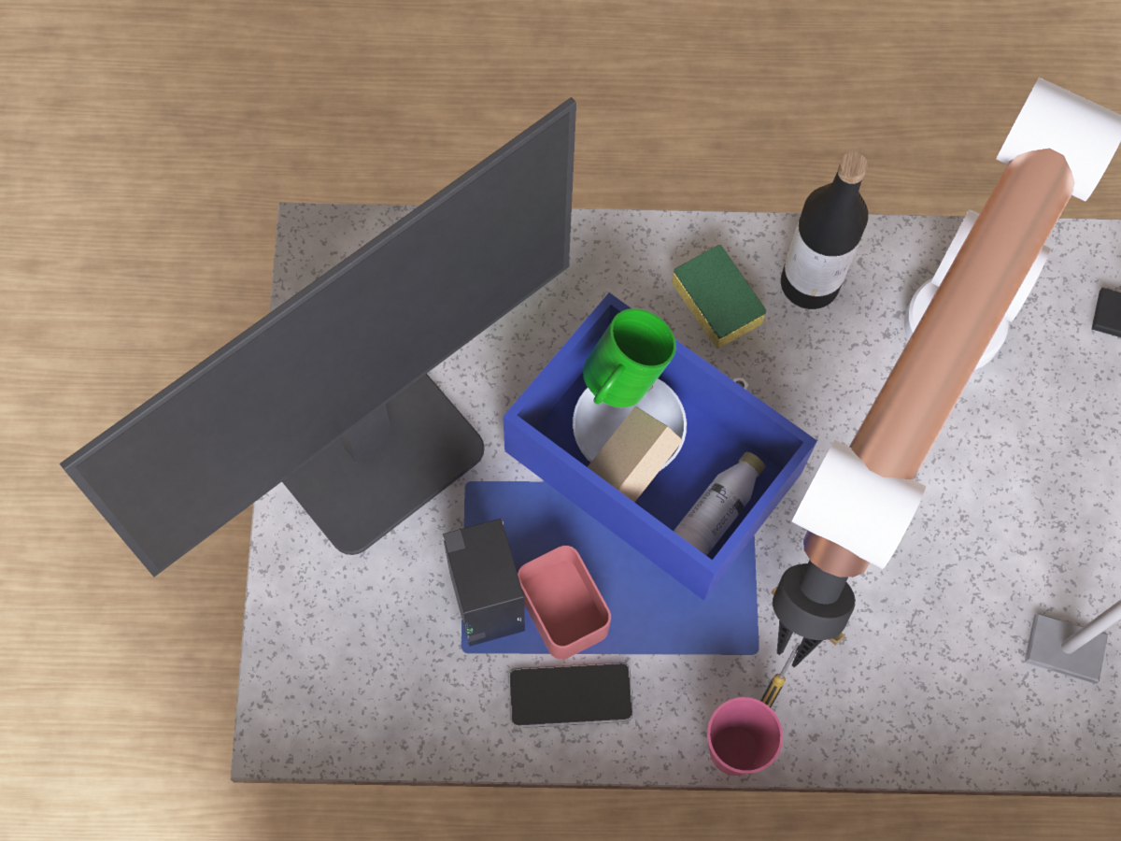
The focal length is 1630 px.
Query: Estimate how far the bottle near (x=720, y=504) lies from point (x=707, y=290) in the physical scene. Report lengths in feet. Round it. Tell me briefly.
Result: approx 1 foot
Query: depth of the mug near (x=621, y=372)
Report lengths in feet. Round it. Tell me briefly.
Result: Roughly 6 feet.
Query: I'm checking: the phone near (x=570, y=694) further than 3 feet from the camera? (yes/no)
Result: yes
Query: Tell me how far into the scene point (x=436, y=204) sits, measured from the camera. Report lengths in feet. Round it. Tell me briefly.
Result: Somewhere near 5 feet.
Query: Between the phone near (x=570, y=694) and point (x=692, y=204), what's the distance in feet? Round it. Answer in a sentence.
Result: It comes to 4 feet.
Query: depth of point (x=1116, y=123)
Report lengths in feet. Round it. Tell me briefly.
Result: 5 feet, roughly.
